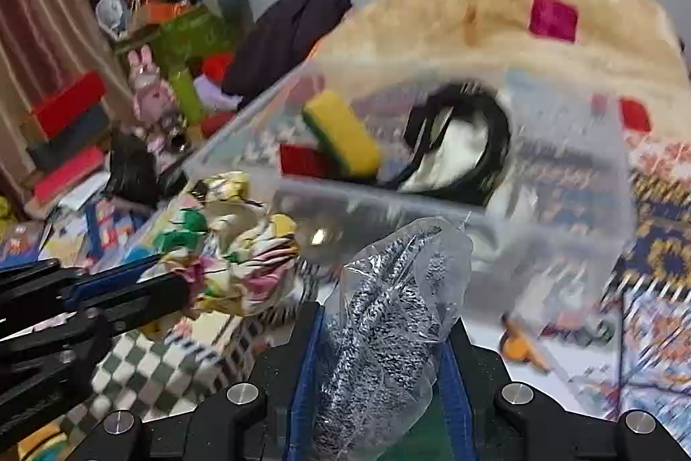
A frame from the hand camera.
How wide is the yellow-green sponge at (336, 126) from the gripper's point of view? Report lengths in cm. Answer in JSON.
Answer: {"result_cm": 3.1}
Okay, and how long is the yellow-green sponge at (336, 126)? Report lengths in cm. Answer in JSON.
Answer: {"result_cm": 6.9}
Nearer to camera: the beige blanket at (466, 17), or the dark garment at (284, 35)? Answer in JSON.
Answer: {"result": "beige blanket"}
